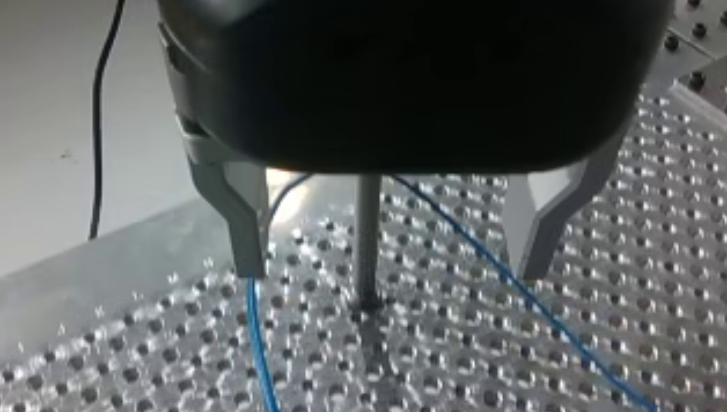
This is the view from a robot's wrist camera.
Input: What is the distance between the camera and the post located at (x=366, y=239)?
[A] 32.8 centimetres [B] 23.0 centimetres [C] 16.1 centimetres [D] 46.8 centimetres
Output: [A]
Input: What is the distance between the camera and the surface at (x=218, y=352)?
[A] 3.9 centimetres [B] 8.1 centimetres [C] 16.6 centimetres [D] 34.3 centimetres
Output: [D]
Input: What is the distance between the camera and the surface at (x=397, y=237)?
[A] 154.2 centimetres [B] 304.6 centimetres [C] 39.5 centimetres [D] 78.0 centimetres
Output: [C]
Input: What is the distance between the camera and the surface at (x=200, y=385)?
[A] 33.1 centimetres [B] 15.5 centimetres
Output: [A]
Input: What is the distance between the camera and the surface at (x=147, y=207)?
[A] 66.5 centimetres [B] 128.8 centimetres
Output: [B]
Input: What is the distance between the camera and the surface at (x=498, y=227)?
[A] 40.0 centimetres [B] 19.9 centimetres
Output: [A]
